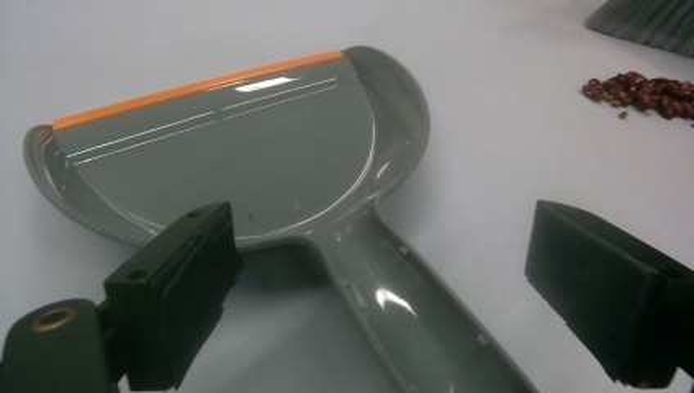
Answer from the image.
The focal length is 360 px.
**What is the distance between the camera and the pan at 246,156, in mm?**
187 mm.

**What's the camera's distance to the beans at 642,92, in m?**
0.237 m.

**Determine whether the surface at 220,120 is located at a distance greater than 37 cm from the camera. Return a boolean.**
False

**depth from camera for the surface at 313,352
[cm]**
12.9 cm.

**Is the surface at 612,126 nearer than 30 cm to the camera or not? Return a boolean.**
True

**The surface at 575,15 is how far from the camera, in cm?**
33.4 cm.

